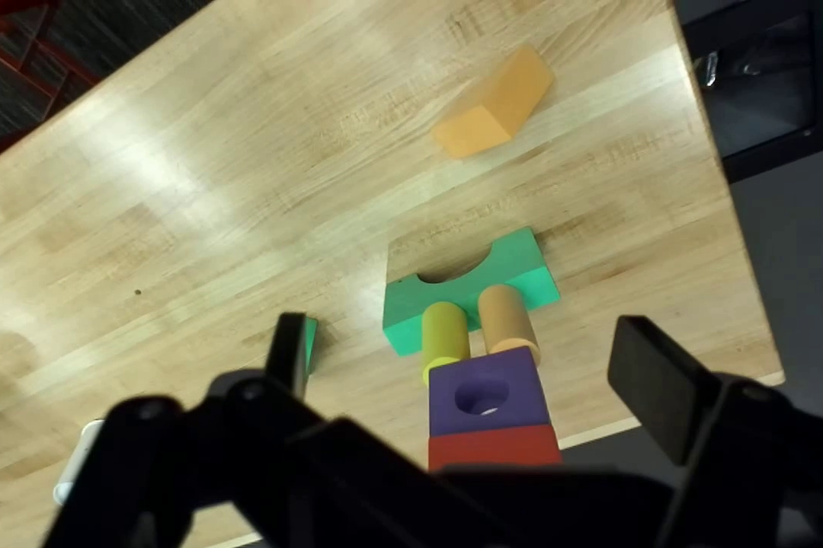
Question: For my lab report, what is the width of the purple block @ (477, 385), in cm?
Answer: Approximately 8 cm

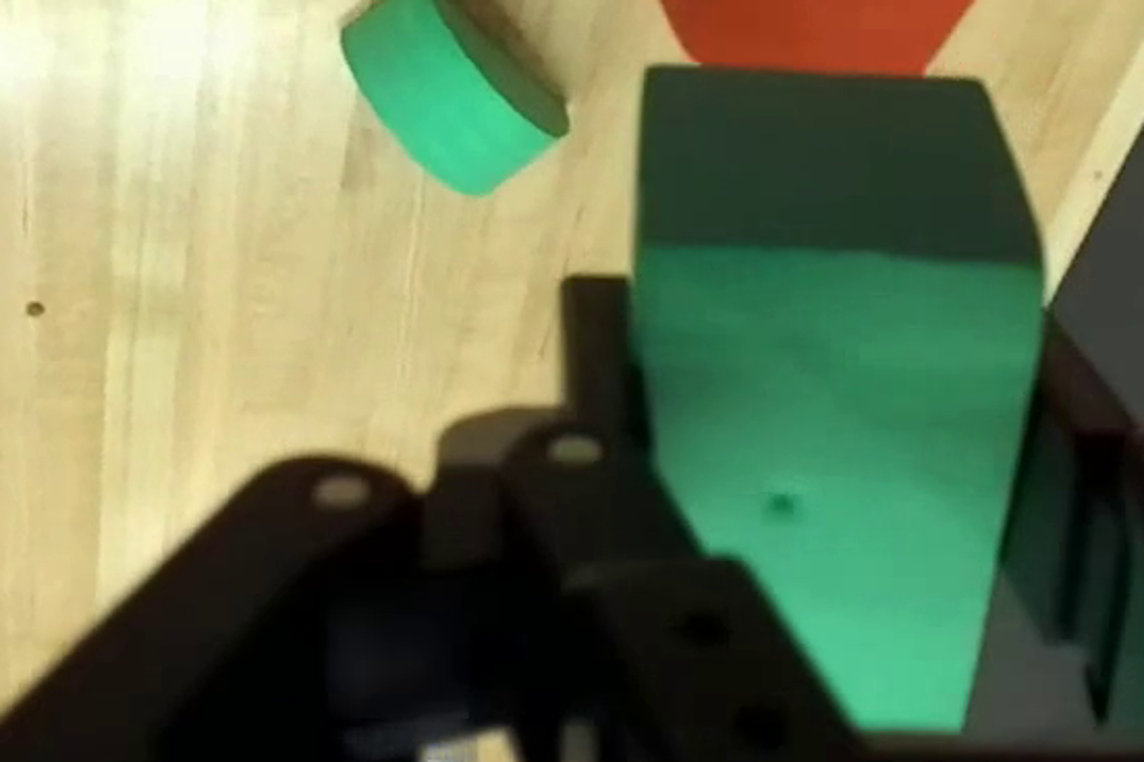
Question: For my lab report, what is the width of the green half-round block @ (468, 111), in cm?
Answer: Approximately 5 cm

